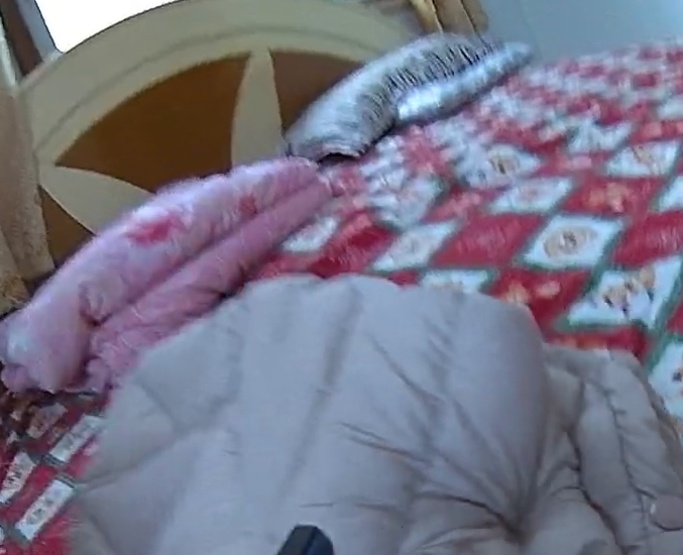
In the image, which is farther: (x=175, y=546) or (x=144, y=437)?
(x=144, y=437)

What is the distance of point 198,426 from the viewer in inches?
11.01

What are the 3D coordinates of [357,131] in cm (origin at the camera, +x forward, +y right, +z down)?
(132.0, 2.5, -31.5)

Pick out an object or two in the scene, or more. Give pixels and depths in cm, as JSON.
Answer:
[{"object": "coat", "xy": [417, 496], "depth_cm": 17.5}]

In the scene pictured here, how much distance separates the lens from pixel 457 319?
22.3 cm

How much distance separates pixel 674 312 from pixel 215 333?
30.3cm

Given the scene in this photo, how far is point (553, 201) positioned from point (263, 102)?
109.5cm

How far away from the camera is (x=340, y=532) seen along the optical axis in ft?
0.571

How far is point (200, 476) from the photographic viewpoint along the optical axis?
24.7 cm

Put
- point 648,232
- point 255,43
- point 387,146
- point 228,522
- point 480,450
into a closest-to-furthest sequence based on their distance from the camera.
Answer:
point 480,450 → point 228,522 → point 648,232 → point 387,146 → point 255,43

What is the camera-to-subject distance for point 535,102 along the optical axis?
1130mm

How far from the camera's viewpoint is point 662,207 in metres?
0.538

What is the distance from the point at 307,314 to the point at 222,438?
0.211 ft

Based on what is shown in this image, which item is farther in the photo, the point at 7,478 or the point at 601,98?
the point at 601,98

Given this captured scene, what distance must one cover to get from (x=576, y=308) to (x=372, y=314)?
0.891 feet

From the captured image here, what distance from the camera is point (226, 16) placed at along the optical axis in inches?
58.35

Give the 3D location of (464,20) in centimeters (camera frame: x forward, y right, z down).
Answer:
(189.9, 35.8, -85.8)

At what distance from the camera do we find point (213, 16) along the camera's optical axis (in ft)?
4.793
